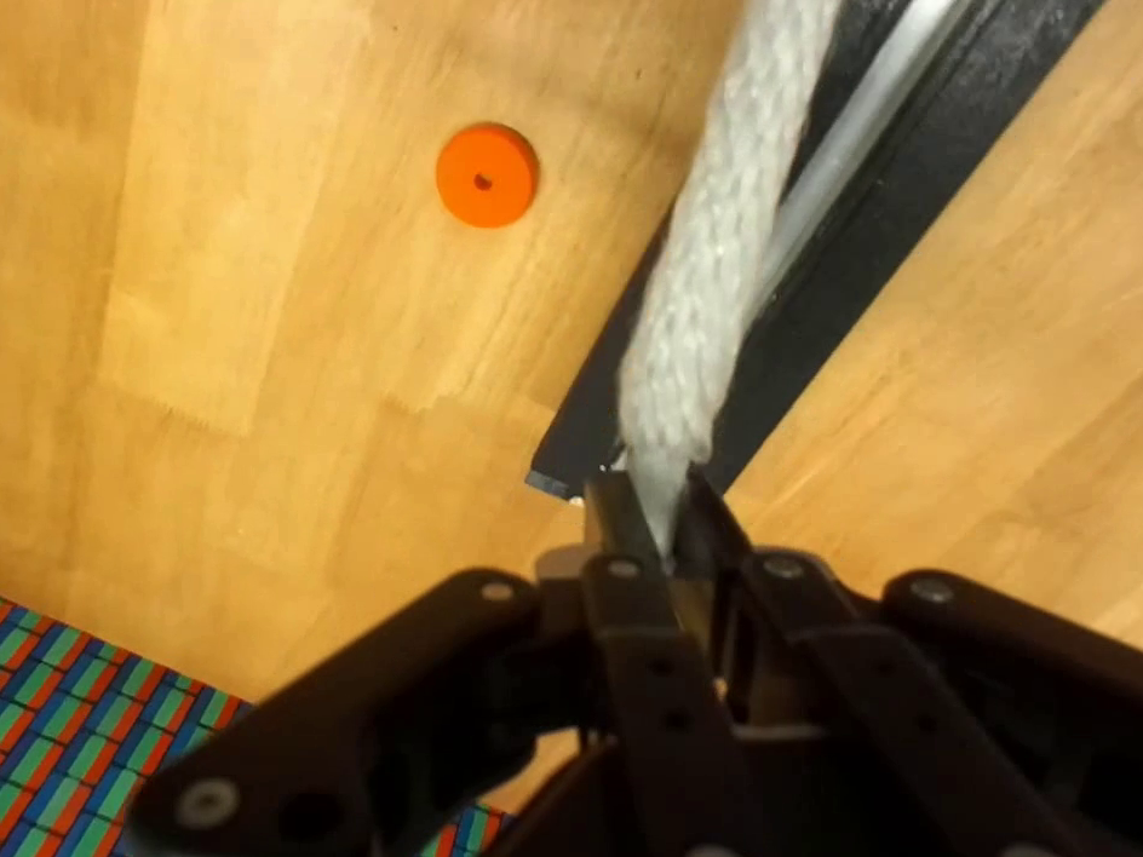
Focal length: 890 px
**Question:** Measure the width of the orange disc from the image.
a: 0.070 m
b: 0.037 m
c: 0.131 m
d: 0.020 m
**Answer:** b

